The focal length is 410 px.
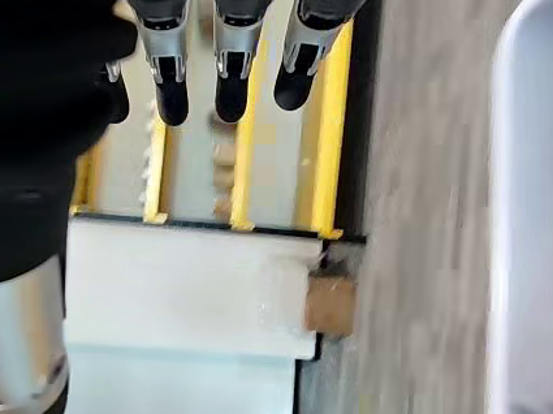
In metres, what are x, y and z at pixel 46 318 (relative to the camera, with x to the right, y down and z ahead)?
(-0.040, 0.019, 0.067)

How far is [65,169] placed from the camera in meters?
0.06

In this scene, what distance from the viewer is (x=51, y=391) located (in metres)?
0.07

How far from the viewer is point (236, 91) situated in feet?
0.57

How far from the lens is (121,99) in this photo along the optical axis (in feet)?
0.37

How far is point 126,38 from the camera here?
0.192 feet

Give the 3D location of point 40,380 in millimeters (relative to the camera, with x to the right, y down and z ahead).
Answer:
(-43, 32, 71)

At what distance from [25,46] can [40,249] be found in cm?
3.1

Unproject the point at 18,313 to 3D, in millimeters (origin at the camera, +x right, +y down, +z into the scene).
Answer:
(-41, 17, 62)

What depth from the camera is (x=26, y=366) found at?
68mm

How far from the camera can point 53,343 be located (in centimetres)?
7.1

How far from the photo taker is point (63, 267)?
68mm

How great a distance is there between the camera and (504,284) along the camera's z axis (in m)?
0.29
